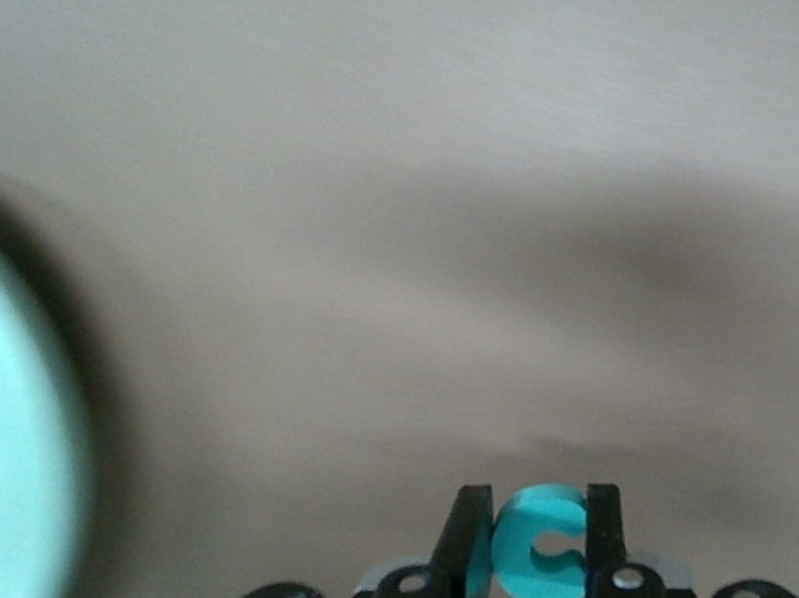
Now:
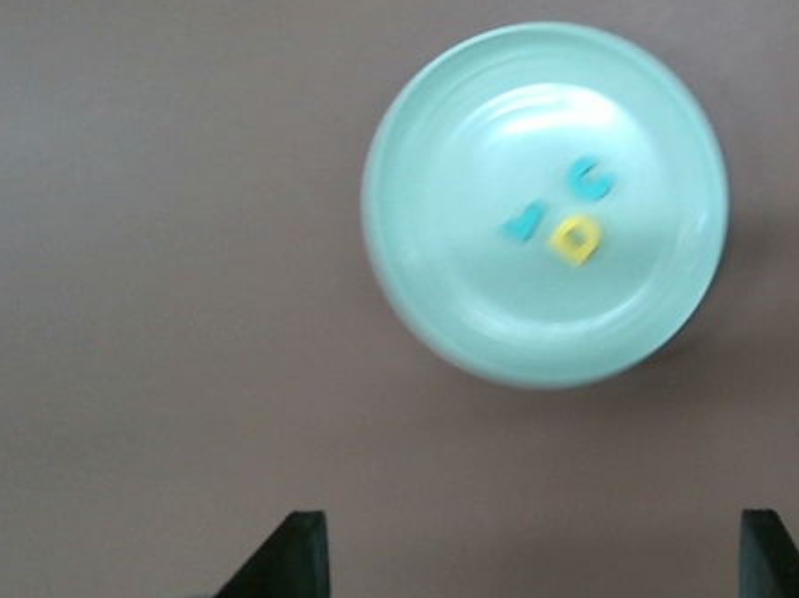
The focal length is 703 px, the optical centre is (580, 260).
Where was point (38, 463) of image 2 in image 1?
out of view
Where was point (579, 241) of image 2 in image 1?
out of view
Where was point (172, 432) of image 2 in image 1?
out of view
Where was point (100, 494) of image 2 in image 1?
out of view
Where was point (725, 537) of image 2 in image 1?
out of view
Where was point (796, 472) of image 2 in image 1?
out of view
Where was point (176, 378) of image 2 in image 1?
out of view
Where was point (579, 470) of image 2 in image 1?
out of view
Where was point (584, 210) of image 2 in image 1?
out of view
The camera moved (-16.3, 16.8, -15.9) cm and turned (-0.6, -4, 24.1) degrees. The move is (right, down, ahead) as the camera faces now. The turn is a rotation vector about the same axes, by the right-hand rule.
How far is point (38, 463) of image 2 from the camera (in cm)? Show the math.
Same point in image 1: out of view, so can't triangulate
Depth ≈ 45.9 cm
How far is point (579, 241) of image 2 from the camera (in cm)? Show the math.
Same point in image 1: out of view, so can't triangulate
Depth ≈ 39.0 cm
